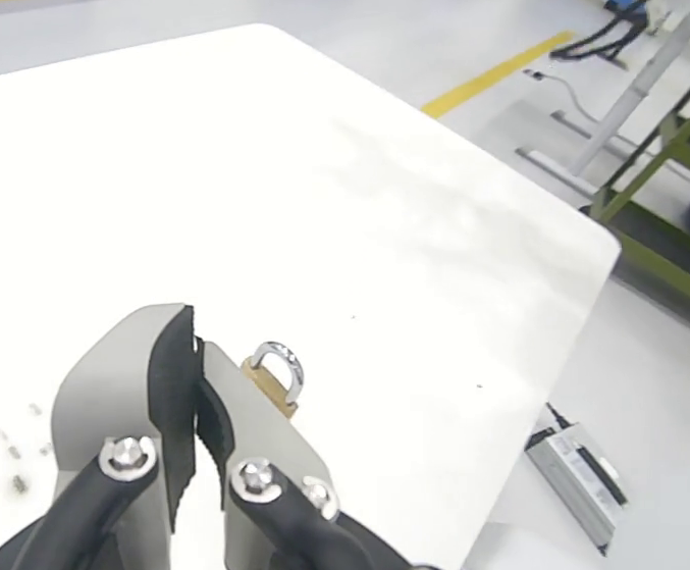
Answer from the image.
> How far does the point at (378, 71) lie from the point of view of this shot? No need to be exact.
around 2.61 metres
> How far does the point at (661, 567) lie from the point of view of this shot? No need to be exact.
around 0.27 metres
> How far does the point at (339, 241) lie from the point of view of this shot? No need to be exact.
around 0.48 metres
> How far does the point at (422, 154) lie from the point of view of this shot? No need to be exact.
around 0.66 metres
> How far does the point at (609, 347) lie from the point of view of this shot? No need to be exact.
around 1.70 metres
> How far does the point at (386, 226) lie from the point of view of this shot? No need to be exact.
around 0.52 metres
